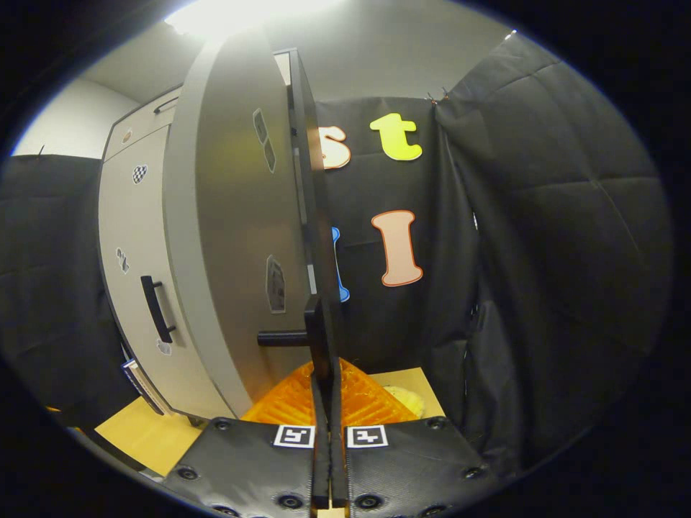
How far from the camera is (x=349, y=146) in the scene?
33.03 inches

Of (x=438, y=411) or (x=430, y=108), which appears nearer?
(x=438, y=411)

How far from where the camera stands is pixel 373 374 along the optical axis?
0.843 meters

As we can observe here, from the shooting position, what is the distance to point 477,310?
84.5 cm

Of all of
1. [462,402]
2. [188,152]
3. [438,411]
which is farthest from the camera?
[462,402]

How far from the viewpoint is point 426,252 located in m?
0.883

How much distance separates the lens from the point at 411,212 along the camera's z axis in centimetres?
86.9

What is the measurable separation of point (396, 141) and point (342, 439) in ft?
3.432

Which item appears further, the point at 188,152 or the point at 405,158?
the point at 405,158

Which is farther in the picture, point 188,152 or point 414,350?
point 414,350

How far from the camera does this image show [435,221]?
0.886 metres

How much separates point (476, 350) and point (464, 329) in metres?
0.118

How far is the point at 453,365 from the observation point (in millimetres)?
863

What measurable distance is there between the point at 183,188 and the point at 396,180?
885mm

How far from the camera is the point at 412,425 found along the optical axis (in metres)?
0.061

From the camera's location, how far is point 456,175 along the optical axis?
2.759 ft

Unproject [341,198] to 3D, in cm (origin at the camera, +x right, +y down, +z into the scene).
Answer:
(-1.2, -25.3, 83.4)

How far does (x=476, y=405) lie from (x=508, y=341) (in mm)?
360

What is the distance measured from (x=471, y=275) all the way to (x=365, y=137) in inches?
30.63

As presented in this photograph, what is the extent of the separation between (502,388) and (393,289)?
67.6 cm

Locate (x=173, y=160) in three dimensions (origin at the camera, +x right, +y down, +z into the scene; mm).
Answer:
(-80, -54, 77)

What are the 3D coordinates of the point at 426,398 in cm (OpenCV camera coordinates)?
(27.6, 51.5, 59.7)

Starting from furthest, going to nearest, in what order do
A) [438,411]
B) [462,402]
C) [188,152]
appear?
[462,402]
[438,411]
[188,152]
